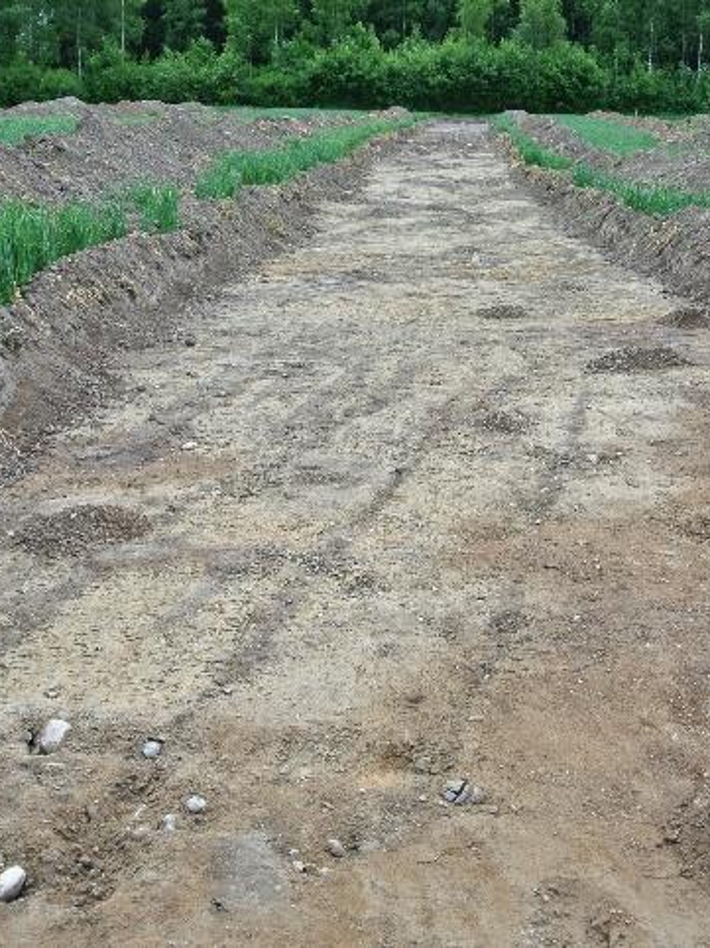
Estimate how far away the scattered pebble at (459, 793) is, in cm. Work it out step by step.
Opposite edges: (441, 793), (482, 793)
True size ≈ 14.3 cm
Apparent size = 482 − 441 = 41 px
Focal length ≈ 1190 px
Depth = focal length × true size ÷ apparent size = 1190 × 14.3 ÷ 41 = 415.0 cm
